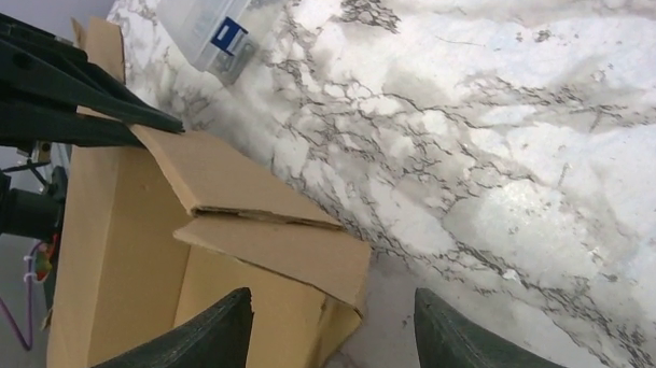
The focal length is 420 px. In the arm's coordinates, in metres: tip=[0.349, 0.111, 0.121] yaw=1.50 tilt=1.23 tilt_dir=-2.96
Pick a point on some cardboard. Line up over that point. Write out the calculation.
Cardboard: at (197, 210)
Spot straight below the gripper: (450, 321)
Error right in the picture ≈ -0.031 m
Error up in the picture ≈ 0.030 m
Picture right, in the arm's axes = (cos(yaw), sin(yaw)) = (cos(1.50), sin(1.50)) = (0.071, 0.997)
Picture up, in the arm's axes = (-sin(yaw), cos(yaw)) = (-0.997, 0.071)
Move = error right × picture right + error up × picture up = -0.031 × (0.071, 0.997) + 0.030 × (-0.997, 0.071) = (-0.032, -0.029) m
Goal = tip + move = (0.349, 0.111) + (-0.032, -0.029) = (0.317, 0.082) m
Distance to move = √((-0.032)² + (-0.029)²) = 0.043 m
Lined up before moving (within 0.02 m)? 0.043 ≥ 0.02, so no
